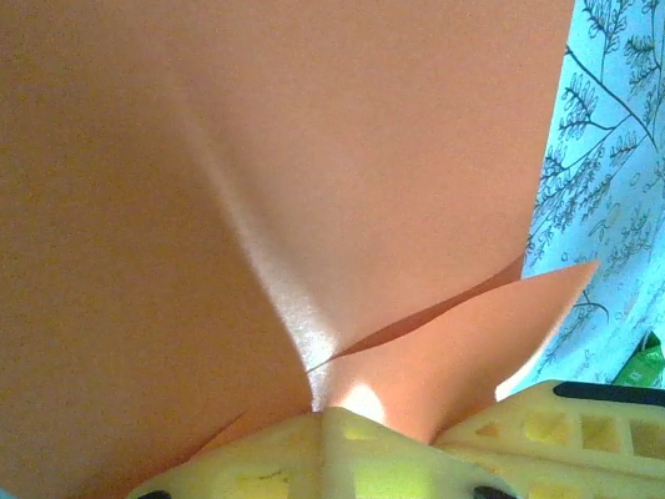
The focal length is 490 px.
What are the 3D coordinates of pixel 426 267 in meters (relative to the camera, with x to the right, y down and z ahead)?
(0.018, 0.003, 0.094)

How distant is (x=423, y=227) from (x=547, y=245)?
6.1 cm

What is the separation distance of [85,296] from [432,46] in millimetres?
57

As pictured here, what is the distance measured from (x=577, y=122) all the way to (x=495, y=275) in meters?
0.040

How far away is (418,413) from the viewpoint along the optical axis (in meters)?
0.118

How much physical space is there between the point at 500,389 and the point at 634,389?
0.115 feet

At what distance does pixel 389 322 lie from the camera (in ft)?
0.304

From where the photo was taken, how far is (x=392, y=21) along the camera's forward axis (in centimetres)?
6.4

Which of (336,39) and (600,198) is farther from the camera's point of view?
(600,198)

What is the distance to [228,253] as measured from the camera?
6.2cm

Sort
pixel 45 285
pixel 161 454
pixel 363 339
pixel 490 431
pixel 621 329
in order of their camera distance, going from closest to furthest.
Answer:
1. pixel 45 285
2. pixel 161 454
3. pixel 363 339
4. pixel 490 431
5. pixel 621 329

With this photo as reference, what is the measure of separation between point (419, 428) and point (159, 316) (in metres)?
0.085

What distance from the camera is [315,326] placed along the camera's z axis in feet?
0.259

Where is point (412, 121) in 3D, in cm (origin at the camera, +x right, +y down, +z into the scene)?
(1.2, -1.9, 7.4)

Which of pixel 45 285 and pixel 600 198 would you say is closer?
pixel 45 285

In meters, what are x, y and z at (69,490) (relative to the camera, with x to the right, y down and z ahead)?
(-0.034, 0.031, 0.060)

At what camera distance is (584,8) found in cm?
9.6

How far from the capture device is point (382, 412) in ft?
0.348

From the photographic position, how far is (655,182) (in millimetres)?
176

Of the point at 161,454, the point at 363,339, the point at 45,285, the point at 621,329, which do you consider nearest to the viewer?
the point at 45,285

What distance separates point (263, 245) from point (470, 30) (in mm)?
46

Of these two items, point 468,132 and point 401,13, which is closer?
point 401,13

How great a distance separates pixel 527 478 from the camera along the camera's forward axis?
4.58 inches
